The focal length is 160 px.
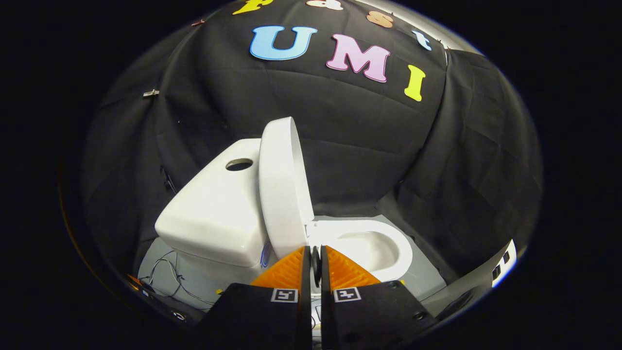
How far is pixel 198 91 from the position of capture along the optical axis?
0.49 m

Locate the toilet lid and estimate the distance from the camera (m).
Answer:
(282, 189), 0.132 m

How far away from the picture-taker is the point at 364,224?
589mm

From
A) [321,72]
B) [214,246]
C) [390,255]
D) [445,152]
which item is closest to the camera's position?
[214,246]

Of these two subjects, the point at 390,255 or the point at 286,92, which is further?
the point at 286,92

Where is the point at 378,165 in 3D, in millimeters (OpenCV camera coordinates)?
(405, -118, 961)

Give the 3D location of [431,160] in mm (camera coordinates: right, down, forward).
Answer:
(829, -175, 901)

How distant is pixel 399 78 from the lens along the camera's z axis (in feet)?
2.00

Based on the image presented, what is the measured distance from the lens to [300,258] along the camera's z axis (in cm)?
11.7

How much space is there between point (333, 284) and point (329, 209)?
1.03m

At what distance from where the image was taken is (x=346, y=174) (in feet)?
3.12

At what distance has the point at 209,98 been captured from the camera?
1.734 feet

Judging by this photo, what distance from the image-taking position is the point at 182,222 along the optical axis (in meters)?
0.12

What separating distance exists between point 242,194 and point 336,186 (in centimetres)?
85.8

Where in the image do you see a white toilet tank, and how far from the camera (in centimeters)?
(214, 214), 13.5 centimeters

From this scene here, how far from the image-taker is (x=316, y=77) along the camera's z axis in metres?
0.57

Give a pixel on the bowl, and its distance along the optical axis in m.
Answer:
[374,245], 0.575 m

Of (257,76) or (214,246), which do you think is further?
(257,76)

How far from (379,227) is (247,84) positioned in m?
0.90

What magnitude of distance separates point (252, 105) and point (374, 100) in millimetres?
600
